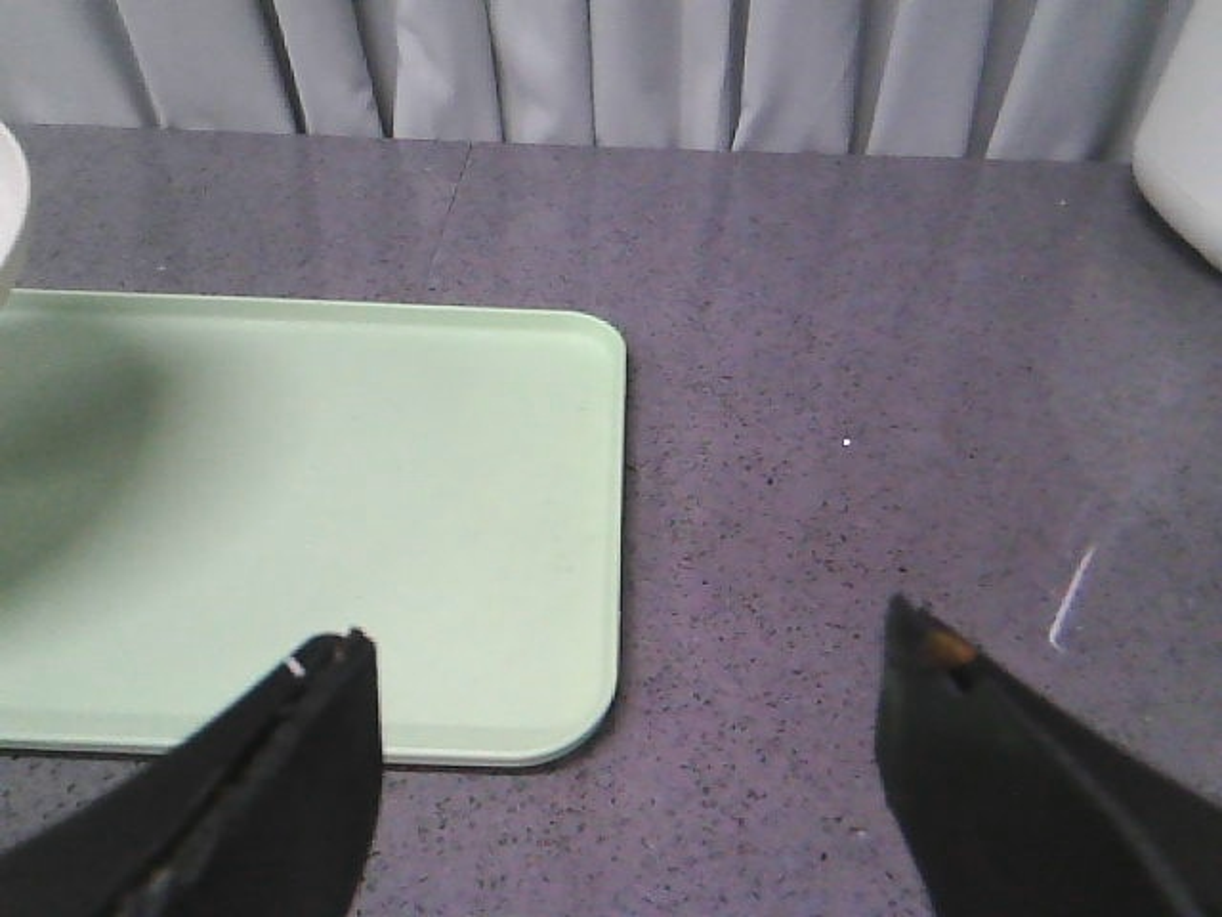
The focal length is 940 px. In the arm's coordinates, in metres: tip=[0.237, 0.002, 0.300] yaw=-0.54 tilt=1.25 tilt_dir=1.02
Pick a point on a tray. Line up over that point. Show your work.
Tray: pixel (239, 476)
Where the gripper would land: below the picture
Offset right in the picture ≈ -0.166 m
Offset up in the picture ≈ 0.244 m
Picture right, in the arm's axes = (cos(yaw), sin(yaw)) = (cos(-0.54), sin(-0.54)) = (0.858, -0.514)
Picture up, in the arm's axes = (-sin(yaw), cos(yaw)) = (0.514, 0.858)
Move = offset right * picture right + offset up * picture up = -0.166 * (0.858, -0.514) + 0.244 * (0.514, 0.858) = (-0.017, 0.295) m
New position = tip + move = (0.237, 0.002) + (-0.017, 0.295) = (0.220, 0.297) m
Length of the move = sqrt((-0.017)^2 + 0.295^2) = 0.295 m
Lined up to begin with (within 0.02 m)? 0.295 >= 0.02, so no
